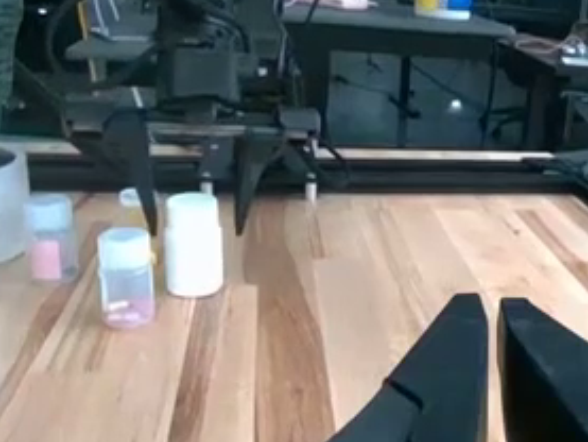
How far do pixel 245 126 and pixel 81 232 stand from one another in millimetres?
198

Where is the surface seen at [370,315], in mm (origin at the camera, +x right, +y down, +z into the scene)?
(57, 69, 503)

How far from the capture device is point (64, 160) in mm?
791

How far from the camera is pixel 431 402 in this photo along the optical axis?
6.8 cm

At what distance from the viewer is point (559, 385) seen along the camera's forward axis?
0.070 m

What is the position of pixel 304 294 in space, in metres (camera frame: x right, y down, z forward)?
(0.010, 0.056, 0.537)

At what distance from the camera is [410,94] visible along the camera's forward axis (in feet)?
11.642

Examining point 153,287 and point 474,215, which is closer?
point 153,287

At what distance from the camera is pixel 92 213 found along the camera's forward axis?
69.7 centimetres

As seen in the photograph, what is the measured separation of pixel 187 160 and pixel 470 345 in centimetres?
72.7

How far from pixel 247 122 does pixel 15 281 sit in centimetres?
20.7

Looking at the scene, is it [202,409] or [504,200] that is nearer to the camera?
[202,409]

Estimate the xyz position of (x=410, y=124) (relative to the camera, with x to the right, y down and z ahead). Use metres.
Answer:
(0.624, -0.513, 3.598)

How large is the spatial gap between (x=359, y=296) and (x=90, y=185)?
350 millimetres

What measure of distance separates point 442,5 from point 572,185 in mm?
601

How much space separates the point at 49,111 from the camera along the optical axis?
2.412 feet

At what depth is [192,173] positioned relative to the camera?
760 mm

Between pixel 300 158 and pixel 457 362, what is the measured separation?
0.690m

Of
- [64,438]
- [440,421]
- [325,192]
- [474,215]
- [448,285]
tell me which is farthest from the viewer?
[325,192]

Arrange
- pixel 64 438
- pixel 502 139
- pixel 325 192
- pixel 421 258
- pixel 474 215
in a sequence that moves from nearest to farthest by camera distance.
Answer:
pixel 64 438, pixel 421 258, pixel 474 215, pixel 325 192, pixel 502 139

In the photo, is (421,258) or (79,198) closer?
(421,258)

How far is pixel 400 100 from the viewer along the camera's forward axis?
355.7 cm

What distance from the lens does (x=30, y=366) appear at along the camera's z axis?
1.485 ft
